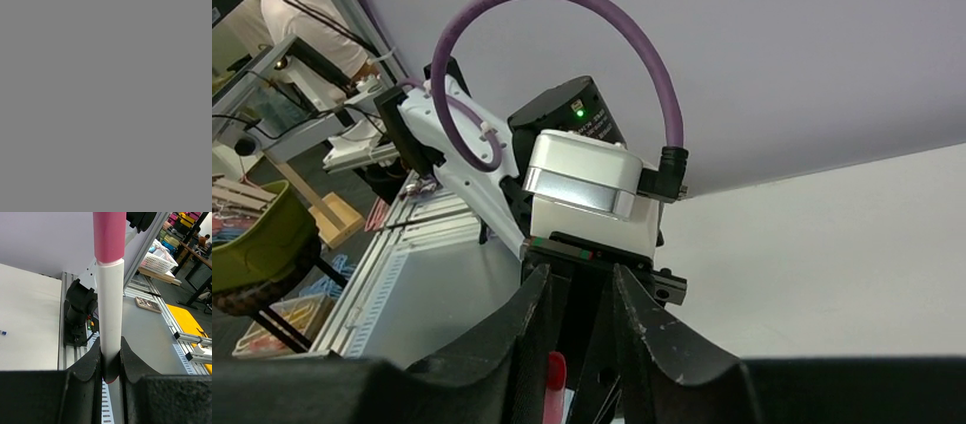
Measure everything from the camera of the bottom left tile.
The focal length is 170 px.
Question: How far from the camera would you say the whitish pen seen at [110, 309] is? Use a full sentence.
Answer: In camera coordinates, the whitish pen seen at [110, 309] has a depth of 3.5 in.

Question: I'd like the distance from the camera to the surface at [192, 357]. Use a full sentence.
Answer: The camera sees the surface at [192, 357] at a depth of 26.4 in.

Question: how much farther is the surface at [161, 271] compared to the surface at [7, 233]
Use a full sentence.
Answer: Measured from the camera, the surface at [161, 271] sits behind the surface at [7, 233] by 16.8 in.

